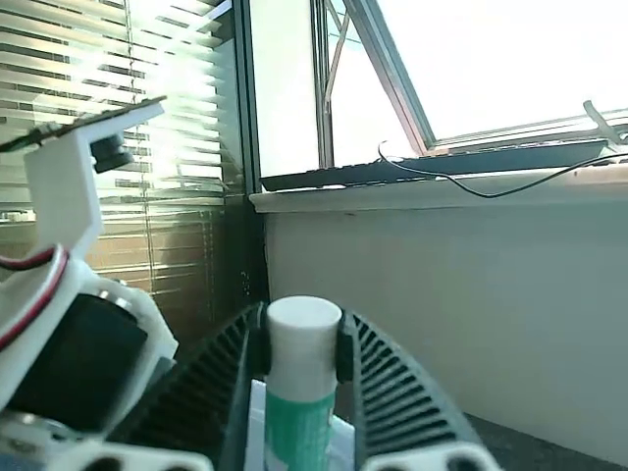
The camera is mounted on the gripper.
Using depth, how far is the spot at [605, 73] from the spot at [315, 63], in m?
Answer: 0.491 m.
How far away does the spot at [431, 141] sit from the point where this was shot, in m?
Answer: 0.994 m.
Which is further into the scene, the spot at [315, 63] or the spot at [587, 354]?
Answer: The spot at [315, 63].
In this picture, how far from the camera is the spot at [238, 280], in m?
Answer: 0.773 m.
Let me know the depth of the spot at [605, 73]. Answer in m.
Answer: 0.705 m.
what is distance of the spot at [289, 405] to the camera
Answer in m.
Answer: 0.121 m.
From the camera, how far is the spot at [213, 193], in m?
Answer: 0.751 m.
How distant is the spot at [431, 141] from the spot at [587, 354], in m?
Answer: 0.662 m.
